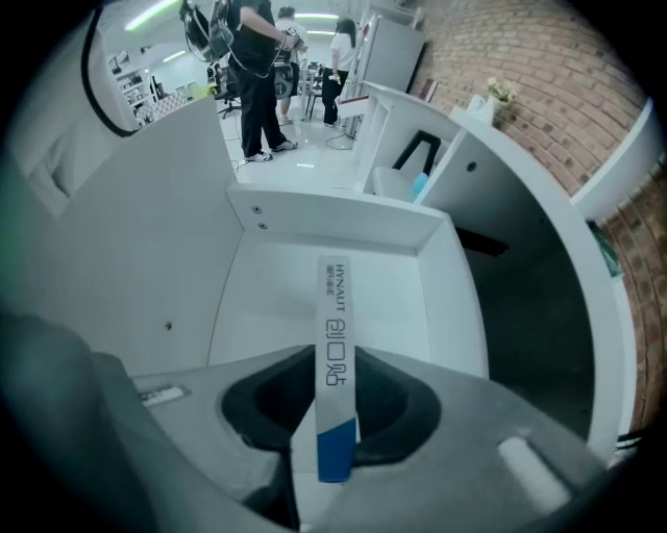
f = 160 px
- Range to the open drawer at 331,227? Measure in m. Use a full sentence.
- The open drawer at 331,227 is at a depth of 0.224m.
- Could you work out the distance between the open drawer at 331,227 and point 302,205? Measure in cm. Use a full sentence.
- As the crow flies, the open drawer at 331,227 to point 302,205 is 5.4cm.
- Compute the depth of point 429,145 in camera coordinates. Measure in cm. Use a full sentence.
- The distance from the camera to point 429,145 is 53.8cm.
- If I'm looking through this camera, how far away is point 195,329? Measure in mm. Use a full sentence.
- Point 195,329 is at a depth of 126mm.
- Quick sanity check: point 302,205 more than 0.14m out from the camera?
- Yes
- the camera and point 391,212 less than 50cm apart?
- Yes
